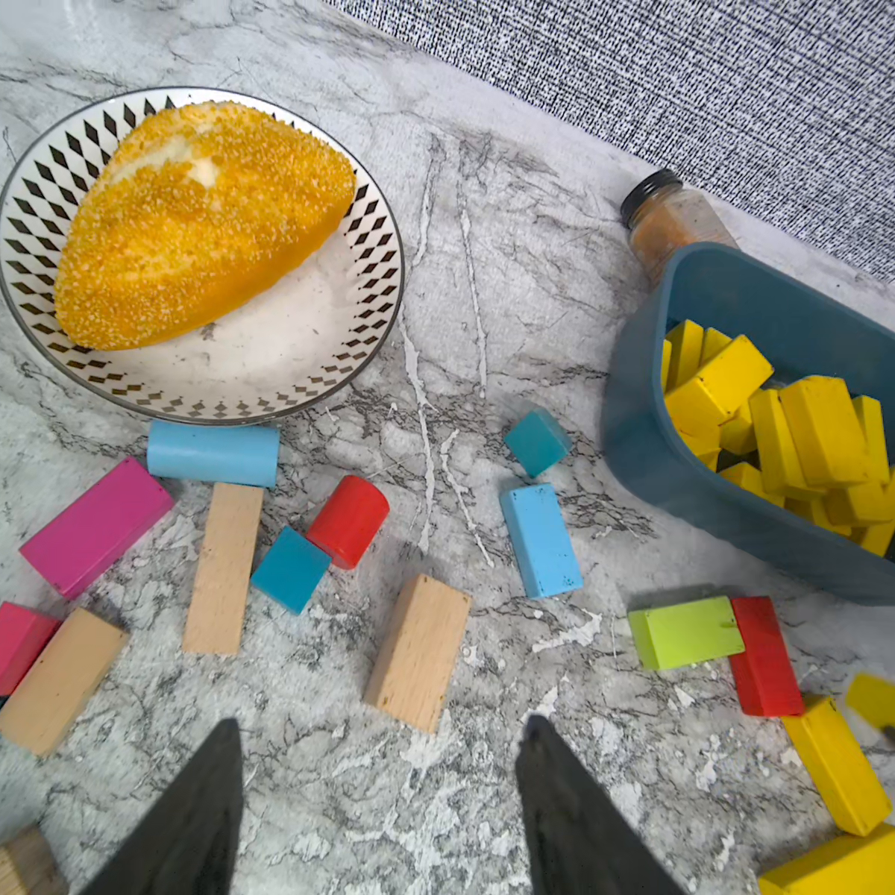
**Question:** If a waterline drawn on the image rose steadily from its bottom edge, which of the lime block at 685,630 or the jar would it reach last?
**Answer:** the jar

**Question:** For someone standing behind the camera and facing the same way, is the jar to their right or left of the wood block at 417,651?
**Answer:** right

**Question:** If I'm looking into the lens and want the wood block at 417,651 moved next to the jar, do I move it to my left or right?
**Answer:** left

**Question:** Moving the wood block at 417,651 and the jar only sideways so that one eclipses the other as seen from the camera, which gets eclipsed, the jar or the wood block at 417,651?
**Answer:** the jar

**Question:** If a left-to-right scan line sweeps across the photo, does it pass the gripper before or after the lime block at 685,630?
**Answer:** before

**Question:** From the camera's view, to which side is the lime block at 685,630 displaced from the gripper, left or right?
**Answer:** right

